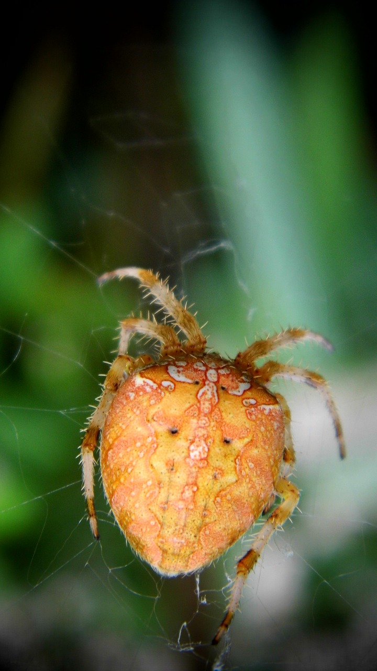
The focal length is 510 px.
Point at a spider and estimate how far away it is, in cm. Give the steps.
Position in the image: (193, 442)
Endpoints: (164, 281), (215, 644)
Size in the image = √((215 - 164)² + (644 - 281)²) = 367 px
True size ≈ 2.0 cm
Distance from the camera = focal length × true size / size in the image = 510 × 2.0 / 367 = 2.8 cm
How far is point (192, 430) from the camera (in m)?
0.027
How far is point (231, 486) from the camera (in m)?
0.027
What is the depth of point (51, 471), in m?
0.039
